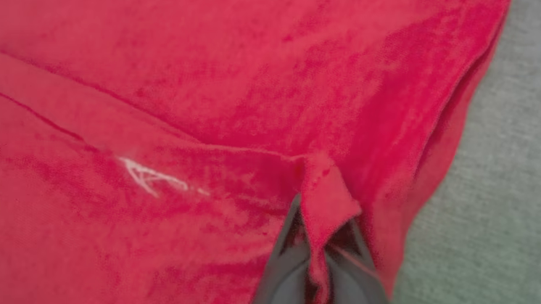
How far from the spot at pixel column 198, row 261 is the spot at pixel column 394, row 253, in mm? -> 52 mm
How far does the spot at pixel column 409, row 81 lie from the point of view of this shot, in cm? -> 10.1 cm
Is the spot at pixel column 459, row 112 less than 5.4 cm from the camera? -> No
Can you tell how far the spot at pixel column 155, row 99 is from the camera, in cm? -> 11.6 cm
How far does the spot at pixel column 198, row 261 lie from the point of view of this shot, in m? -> 0.094 m
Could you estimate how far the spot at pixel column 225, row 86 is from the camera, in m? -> 0.113 m
